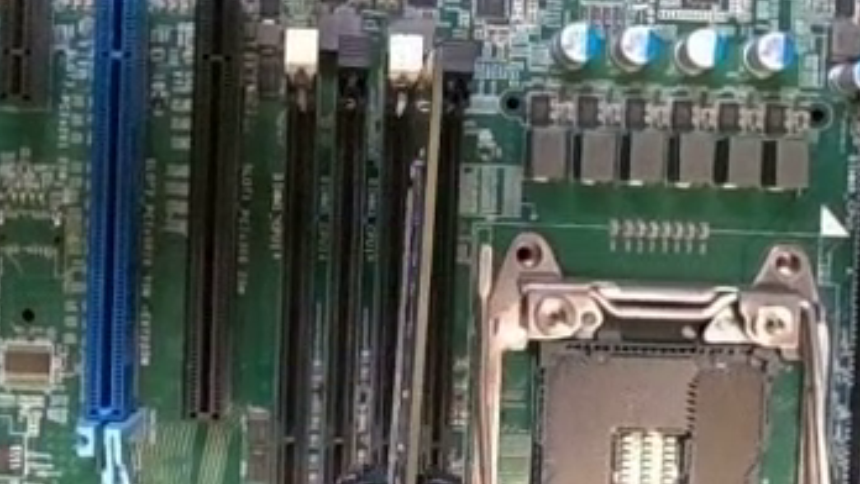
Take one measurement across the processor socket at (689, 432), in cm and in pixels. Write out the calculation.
Actual span ≈ 7.6 cm
Edge pixels: (476, 422), (819, 439)
Span in the image = √((819 − 476)² + (439 − 422)²) = 343 px
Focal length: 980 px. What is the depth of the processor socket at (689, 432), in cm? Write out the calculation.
Depth = focal length × actual span / span in the image = 980 × 7.6 / 343 = 21.7 cm
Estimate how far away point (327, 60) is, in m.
0.204
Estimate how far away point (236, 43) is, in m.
0.200
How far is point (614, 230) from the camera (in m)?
0.208
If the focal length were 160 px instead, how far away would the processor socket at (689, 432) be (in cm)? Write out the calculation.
Depth = focal length × actual span / span in the image = 160 × 7.6 / 343 = 3.5 cm
